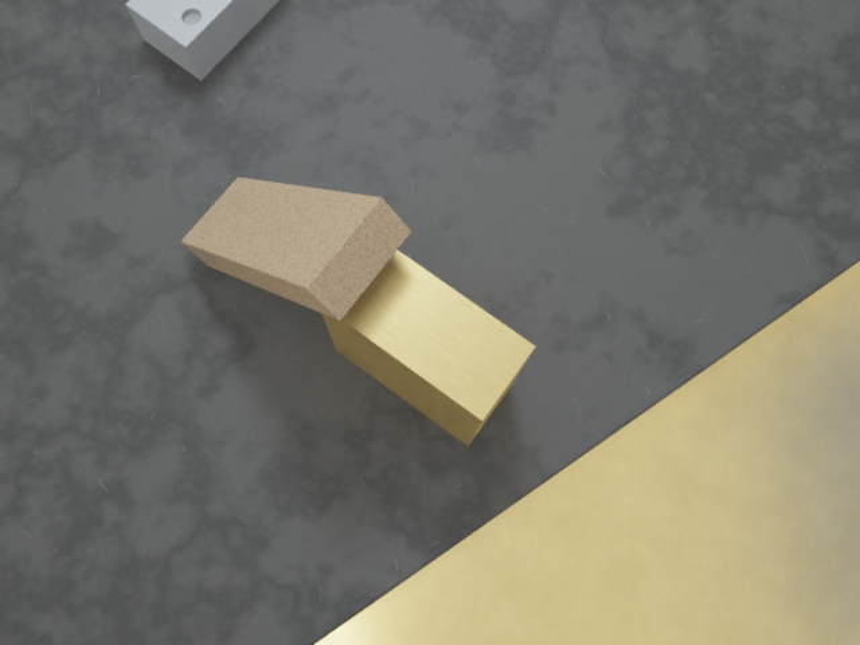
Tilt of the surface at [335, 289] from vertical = 46°
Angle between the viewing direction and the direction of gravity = 16°
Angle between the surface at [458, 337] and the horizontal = 0°
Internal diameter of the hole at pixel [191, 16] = 0.5 inches
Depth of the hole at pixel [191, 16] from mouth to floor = 0.2 inches
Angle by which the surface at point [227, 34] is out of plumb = 0°
